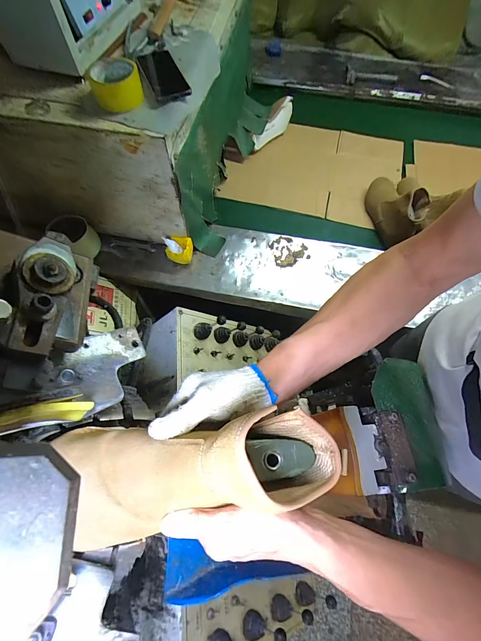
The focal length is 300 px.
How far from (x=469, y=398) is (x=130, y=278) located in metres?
0.803

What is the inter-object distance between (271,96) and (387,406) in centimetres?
121.9

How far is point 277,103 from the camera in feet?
3.529

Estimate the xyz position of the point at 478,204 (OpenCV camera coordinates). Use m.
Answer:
(0.214, -0.104, 0.271)

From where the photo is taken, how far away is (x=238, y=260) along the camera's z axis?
0.879m

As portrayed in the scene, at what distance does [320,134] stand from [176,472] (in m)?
1.228

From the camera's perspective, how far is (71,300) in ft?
0.991

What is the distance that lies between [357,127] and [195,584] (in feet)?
4.571

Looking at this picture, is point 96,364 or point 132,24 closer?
point 96,364

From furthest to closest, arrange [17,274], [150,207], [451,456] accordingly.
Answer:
[150,207], [451,456], [17,274]

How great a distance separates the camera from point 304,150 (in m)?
1.081

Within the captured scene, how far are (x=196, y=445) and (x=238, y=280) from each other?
0.621m

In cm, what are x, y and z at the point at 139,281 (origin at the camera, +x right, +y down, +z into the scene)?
(-28.8, -11.1, 86.5)

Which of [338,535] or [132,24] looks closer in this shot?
[338,535]

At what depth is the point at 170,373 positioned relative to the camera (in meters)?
0.647

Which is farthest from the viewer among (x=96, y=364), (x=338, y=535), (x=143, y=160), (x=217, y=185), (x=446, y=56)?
(x=446, y=56)

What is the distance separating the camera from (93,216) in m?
0.838

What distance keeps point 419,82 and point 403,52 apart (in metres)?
0.689

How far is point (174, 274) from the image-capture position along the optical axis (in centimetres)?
85.5

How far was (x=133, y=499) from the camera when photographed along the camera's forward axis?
0.915ft

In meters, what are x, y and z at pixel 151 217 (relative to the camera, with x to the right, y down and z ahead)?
(-0.232, -0.269, 0.787)

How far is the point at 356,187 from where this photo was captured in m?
1.055

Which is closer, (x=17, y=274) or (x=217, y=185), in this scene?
(x=17, y=274)
